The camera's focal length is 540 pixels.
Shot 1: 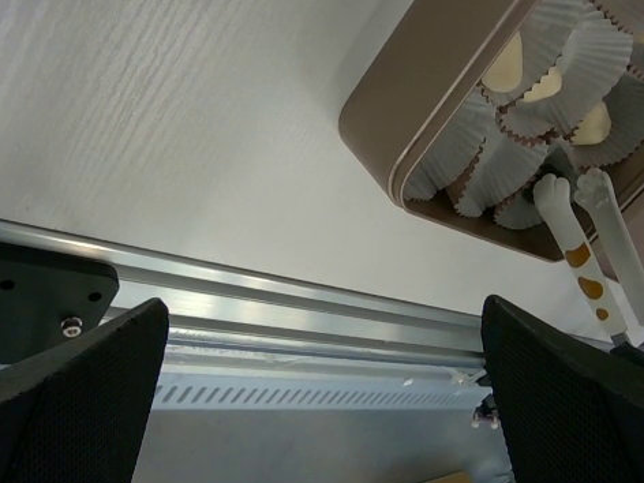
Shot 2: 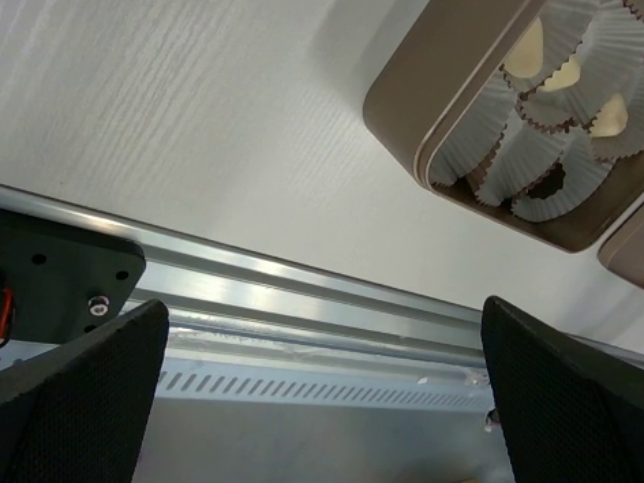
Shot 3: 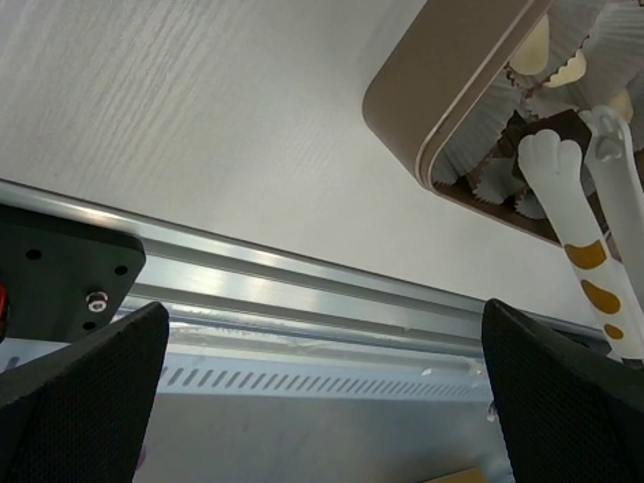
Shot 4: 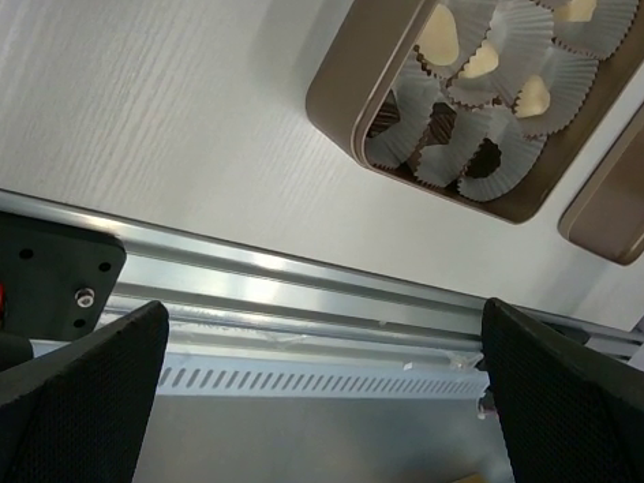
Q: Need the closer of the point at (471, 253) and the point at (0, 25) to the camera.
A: the point at (0, 25)
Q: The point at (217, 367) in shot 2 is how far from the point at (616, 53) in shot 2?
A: 310 millimetres
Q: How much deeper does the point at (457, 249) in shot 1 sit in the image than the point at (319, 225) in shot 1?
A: 81 millimetres
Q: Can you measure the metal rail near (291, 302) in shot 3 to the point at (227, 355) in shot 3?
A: 57 millimetres
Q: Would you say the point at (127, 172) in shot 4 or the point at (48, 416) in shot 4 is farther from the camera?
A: the point at (127, 172) in shot 4
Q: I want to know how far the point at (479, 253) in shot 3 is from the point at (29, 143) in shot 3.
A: 315 millimetres
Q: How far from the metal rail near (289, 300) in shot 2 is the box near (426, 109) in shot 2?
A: 168 millimetres
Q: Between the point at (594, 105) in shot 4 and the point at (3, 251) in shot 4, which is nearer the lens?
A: the point at (3, 251) in shot 4
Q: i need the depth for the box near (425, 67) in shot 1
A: 226 millimetres
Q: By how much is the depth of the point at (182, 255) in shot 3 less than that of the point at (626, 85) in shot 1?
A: 45 millimetres
